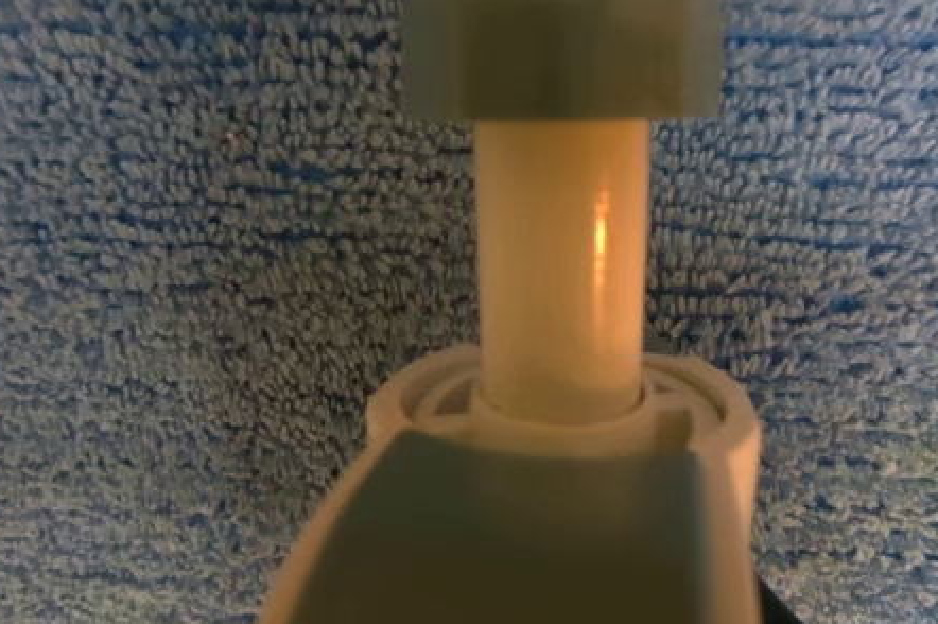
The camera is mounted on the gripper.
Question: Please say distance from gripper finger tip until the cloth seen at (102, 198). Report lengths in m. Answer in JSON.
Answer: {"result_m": 0.069}

